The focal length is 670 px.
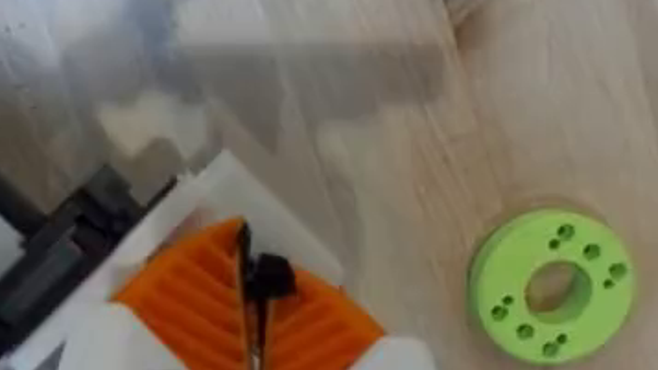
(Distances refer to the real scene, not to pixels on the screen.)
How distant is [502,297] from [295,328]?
0.795ft

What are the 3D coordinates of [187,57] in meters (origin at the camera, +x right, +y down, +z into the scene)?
(-0.077, -0.069, 0.363)

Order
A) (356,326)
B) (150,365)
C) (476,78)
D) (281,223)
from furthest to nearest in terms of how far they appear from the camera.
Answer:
1. (476,78)
2. (281,223)
3. (356,326)
4. (150,365)

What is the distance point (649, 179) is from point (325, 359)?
30.9 centimetres

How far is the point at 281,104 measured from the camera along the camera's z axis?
14.73 inches

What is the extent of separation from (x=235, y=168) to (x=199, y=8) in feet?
0.643

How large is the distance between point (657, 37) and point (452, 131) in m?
0.120

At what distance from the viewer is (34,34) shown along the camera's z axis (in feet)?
1.147

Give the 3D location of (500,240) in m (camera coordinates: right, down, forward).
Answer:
(0.094, 0.031, 0.388)

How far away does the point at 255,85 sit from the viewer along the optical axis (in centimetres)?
37.1

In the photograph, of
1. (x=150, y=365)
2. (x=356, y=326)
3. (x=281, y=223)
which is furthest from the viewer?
(x=281, y=223)

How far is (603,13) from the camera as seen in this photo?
1.286ft

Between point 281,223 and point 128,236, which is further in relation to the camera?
point 281,223

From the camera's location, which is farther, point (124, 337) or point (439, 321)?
point (439, 321)

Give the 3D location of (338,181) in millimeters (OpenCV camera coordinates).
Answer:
(5, -2, 386)

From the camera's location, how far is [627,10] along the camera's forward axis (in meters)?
0.394

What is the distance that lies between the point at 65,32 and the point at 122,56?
0.033m

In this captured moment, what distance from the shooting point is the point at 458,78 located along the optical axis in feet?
1.266

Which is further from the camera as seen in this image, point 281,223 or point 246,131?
point 246,131

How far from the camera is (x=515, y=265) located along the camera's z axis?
0.387 metres

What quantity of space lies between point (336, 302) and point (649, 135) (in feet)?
0.967

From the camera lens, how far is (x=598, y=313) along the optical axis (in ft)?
1.307

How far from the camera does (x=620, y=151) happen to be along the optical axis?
40.6 cm
